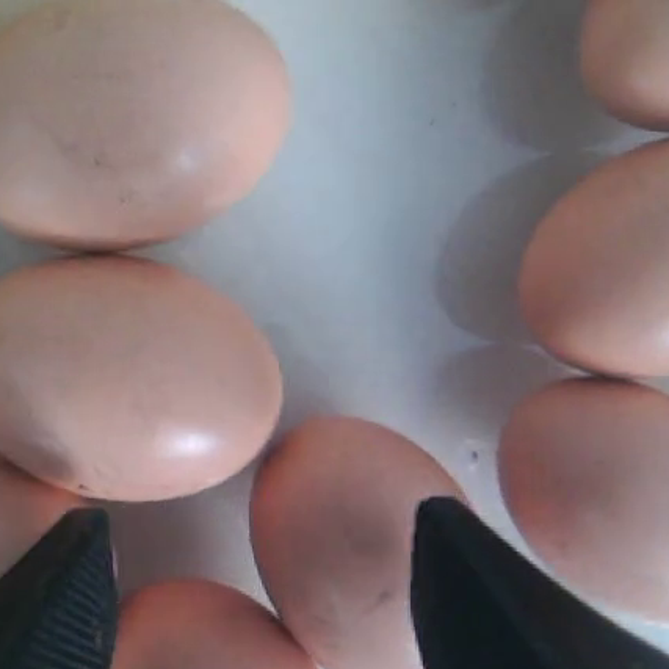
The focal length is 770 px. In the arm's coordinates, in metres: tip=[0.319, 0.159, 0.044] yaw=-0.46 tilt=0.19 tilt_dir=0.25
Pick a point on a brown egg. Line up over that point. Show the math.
Brown egg: pixel (113, 124)
Where the gripper would land: (236, 489)
Error right in the image ≈ -0.022 m
Error up in the image ≈ 0.065 m
Image right, in the arm's axes = (cos(yaw), sin(yaw)) = (cos(-0.46), sin(-0.46)) = (0.896, -0.444)
Image up, in the arm's axes = (-sin(yaw), cos(yaw)) = (0.444, 0.896)
Move = error right × image right + error up × image up = -0.022 × (0.896, -0.444) + 0.065 × (0.444, 0.896) = (0.009, 0.068) m
Goal = tip + move = (0.319, 0.159) + (0.009, 0.068) = (0.328, 0.227) m
Distance to move = √(0.009² + 0.068²) = 0.069 m
Lined up to begin with (within 0.02 m)? 0.069 ≥ 0.02, so no
